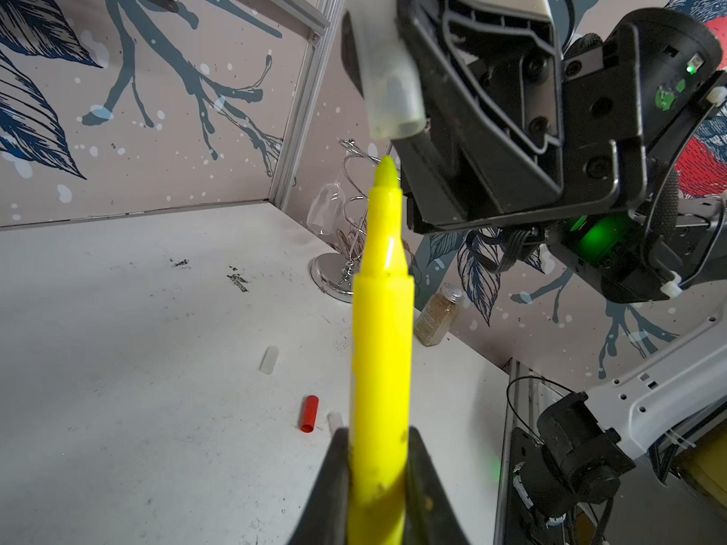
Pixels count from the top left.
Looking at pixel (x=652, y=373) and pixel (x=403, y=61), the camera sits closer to pixel (x=403, y=61).
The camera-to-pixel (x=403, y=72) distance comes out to 7cm.
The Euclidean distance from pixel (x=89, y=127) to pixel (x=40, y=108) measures 6cm.
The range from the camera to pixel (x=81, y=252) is 45cm.
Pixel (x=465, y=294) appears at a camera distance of 70cm.
